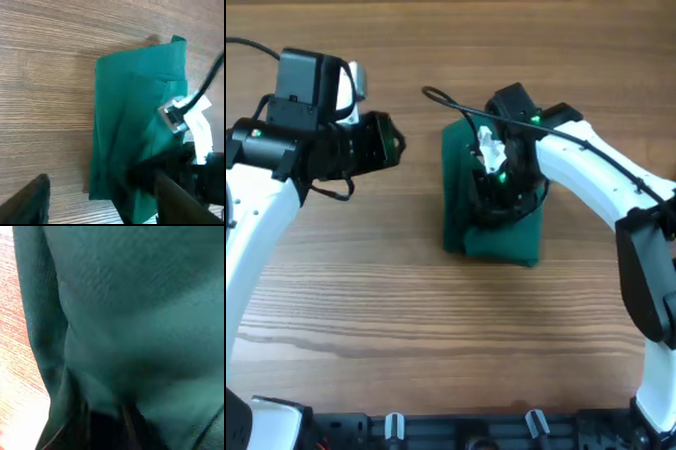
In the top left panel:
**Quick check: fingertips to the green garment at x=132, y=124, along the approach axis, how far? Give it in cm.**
17.5 cm.

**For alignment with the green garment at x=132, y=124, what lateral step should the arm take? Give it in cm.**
Right 3.9 cm.

